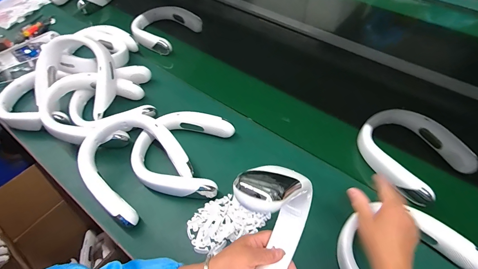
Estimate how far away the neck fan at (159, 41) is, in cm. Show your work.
Opposite edges: (130, 30), (202, 30)
True size: about 24.4 cm
Size in the image = 202 - 130 = 72 px
Focal length: about 270 px
Distance = focal length * true size / size in the image = 270 * 24.4 / 72 = 91.5 cm
